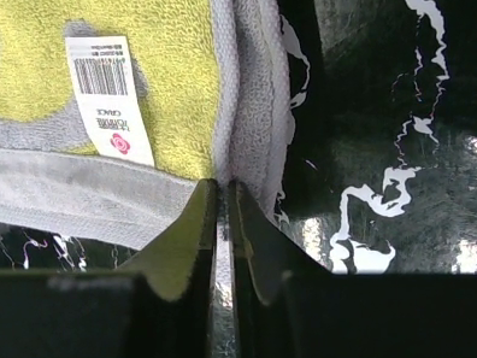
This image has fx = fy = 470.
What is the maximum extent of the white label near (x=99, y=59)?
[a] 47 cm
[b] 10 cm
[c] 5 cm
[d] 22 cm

c

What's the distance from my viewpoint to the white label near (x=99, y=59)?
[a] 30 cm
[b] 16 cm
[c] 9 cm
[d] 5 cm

b

